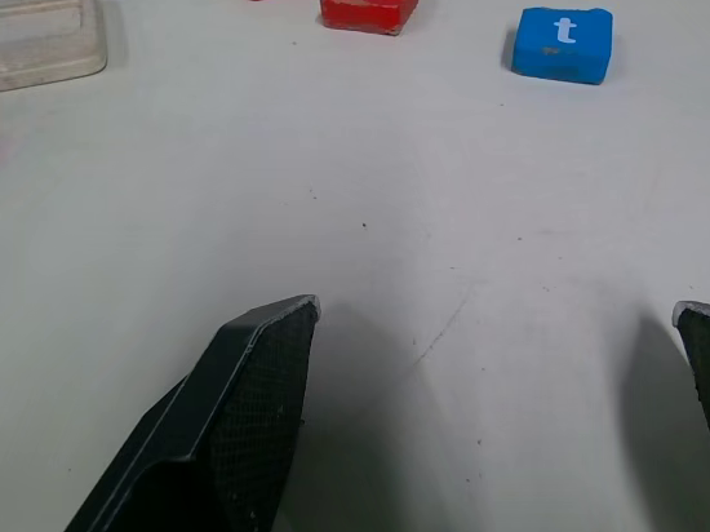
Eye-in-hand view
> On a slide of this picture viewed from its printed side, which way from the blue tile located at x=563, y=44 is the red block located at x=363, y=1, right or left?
Left
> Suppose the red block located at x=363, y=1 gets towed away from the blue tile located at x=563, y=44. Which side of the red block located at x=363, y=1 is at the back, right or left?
Right
